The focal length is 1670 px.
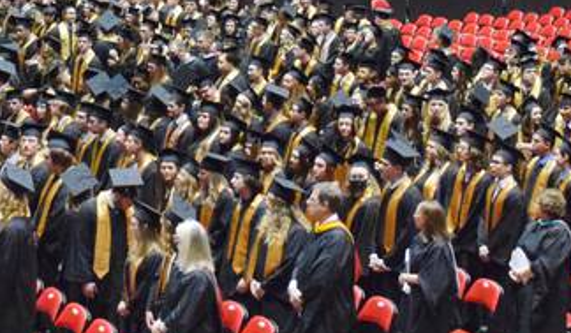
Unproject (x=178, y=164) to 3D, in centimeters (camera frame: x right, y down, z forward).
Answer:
(-76, -1, 1203)

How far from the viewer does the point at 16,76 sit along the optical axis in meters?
17.5

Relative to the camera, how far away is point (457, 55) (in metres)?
21.3

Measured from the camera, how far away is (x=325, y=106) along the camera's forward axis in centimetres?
1609

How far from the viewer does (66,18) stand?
21205mm

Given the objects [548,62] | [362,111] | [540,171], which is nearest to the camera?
[540,171]

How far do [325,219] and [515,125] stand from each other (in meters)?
3.69

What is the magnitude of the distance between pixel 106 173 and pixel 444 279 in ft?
12.9

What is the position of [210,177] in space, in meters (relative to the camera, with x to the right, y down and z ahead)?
(-0.54, 0.08, 12.08)

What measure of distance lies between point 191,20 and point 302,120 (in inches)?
261

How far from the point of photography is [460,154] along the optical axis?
12524mm

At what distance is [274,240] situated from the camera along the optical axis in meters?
11.1

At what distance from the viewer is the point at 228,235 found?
11.8 meters

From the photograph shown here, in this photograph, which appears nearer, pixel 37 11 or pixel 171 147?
pixel 171 147

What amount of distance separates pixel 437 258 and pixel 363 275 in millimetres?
1289

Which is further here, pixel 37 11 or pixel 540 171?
pixel 37 11

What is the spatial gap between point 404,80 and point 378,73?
2.42 metres

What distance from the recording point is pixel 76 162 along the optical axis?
13437mm

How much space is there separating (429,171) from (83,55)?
7450mm

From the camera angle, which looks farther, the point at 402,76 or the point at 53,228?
the point at 402,76

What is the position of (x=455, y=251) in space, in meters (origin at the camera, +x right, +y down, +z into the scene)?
(1.26, 0.63, 12.37)

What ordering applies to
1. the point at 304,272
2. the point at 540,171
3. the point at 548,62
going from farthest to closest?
the point at 548,62
the point at 540,171
the point at 304,272

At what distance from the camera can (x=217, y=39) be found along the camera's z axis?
2037 cm
